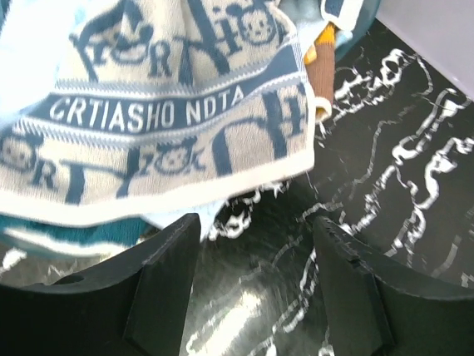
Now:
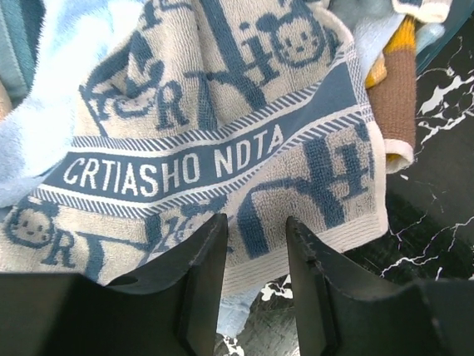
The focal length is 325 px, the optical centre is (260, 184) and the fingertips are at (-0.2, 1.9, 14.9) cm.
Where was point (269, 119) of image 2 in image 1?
[231, 82]
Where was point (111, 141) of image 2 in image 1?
[100, 85]
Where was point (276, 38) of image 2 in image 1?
[241, 22]
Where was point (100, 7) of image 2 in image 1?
out of view
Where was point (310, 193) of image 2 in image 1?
[266, 129]
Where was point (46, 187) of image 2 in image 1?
[31, 120]
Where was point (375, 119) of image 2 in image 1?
[309, 82]
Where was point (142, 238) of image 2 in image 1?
[124, 167]
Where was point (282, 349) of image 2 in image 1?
[224, 277]
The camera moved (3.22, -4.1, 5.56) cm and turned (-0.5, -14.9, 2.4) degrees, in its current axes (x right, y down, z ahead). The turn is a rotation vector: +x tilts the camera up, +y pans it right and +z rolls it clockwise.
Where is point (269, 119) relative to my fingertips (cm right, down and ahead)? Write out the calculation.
Match in image 1: (231, 82)
Lens distortion: small
Without the rotation = (231, 82) rotated by (0.5, 14.9, -2.4) degrees = (312, 77)
Shift in x = 312 - 269 = 43 px
Pixels from centre = 312 - 260 = 52 px
Depth = (focal length * move right - pixels from centre * move ahead) / shift = (325 * 3.22 - 52 * 5.56) / 43 = (1046.5 - 289.12) / 43 = 757.38 / 43 = 17.6 cm
Right of the camera = (x - centre x) * depth / focal length = (269 - 260) * 17.6 / 325 = 0.5 cm
Down from the camera = (y - centre y) * depth / focal length = (119 - 184) * 17.6 / 325 = -3.5 cm
From the fingertips = (right, down, depth) - fingertips = (0.5, -3.5, 17.6) - (-0.2, 1.9, 14.9) = (0.7, -5.4, 2.7) cm
Is that point where the fingertips would close? no
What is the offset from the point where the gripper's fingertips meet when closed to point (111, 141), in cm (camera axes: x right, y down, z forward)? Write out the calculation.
Match in image 1: (100, 85)
Lens distortion: small
Without the rotation = (100, 85) rotated by (0.5, 14.9, -2.4) degrees = (191, 95)
Shift in x = 191 - 111 = 80 px
Pixels from centre = 191 - 260 = -69 px
Depth = (focal length * move right - pixels from centre * move ahead) / shift = (325 * 3.22 - (-69) * 5.56) / 80 = (1046.5 - (-383.64)) / 80 = 1430.14 / 80 = 17.9 cm
Right of the camera = (x - centre x) * depth / focal length = (111 - 260) * 17.9 / 325 = -8.2 cm
Down from the camera = (y - centre y) * depth / focal length = (141 - 184) * 17.9 / 325 = -2.4 cm
From the fingertips = (right, down, depth) - fingertips = (-8.2, -2.4, 17.9) - (-0.2, 1.9, 14.9) = (-8.0, -4.3, 3.0) cm
Is that point where the fingertips would close? no
